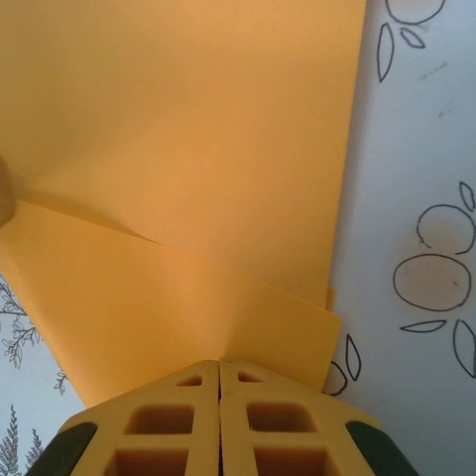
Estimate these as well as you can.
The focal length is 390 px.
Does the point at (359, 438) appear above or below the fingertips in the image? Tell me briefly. The point at (359, 438) appears below the fingertips in the image.
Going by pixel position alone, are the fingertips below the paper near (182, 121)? Yes.
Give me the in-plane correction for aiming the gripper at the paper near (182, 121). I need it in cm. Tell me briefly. 0.9 centimetres to the left and 5.6 centimetres up, then it's aligned.
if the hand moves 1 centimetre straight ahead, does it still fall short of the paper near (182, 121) yes
